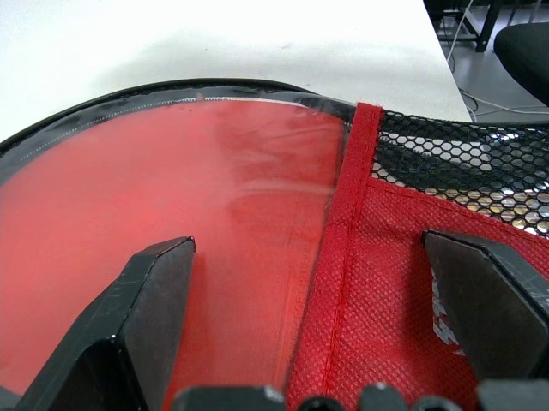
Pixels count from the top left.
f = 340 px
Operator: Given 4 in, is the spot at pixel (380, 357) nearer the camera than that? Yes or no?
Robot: yes
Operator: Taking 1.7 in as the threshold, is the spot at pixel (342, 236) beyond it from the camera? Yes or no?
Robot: yes
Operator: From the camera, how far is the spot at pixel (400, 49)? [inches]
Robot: 9.7 in
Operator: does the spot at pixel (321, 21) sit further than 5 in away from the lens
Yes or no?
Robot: yes
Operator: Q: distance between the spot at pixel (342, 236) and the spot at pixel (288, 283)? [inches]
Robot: 0.9 in
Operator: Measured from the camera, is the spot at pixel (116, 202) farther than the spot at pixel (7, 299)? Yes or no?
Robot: yes
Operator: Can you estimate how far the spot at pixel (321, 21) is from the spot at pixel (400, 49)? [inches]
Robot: 3.1 in
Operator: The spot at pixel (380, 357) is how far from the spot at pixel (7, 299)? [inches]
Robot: 4.4 in
